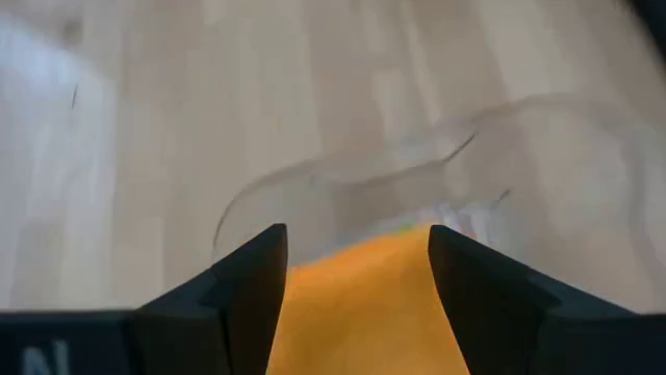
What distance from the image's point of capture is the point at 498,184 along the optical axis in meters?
0.237

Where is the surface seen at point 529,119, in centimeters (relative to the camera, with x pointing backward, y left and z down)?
(-24.8, -14.5, -5.1)

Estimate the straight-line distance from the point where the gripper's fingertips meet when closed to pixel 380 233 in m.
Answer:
0.136

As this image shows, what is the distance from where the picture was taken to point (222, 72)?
1.051 ft

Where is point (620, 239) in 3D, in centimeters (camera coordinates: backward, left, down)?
(-21.1, -18.2, 3.2)

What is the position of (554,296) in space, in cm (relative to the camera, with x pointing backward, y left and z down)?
(-6.5, -4.3, 2.1)

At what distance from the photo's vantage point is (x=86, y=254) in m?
0.287

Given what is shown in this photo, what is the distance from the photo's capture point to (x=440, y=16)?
0.292m

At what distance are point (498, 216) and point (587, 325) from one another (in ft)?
0.637

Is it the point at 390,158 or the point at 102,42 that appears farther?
the point at 102,42

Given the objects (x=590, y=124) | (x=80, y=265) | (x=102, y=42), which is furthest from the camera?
(x=102, y=42)

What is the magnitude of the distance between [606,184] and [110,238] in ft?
1.247

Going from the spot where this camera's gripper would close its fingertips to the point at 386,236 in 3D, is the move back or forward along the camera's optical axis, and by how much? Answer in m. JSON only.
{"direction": "forward", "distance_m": 0.129}

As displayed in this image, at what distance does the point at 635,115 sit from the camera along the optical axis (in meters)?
0.233

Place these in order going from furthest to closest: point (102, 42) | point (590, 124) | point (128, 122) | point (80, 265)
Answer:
point (102, 42)
point (128, 122)
point (80, 265)
point (590, 124)

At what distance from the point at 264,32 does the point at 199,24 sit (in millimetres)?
78

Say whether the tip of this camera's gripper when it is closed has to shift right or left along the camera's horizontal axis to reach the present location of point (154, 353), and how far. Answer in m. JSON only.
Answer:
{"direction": "left", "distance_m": 0.032}

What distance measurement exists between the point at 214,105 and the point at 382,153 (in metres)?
0.162

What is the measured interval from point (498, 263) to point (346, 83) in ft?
0.773

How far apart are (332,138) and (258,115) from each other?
0.237ft

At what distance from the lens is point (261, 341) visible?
8.3 centimetres

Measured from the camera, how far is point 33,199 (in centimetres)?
31.7

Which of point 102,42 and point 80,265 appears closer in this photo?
point 80,265

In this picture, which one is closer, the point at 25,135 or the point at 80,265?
the point at 80,265

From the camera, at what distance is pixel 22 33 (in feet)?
1.299

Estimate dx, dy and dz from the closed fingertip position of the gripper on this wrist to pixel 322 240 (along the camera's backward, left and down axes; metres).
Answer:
(-0.141, 0.018, 0.019)

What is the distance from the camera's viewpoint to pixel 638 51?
0.247 meters
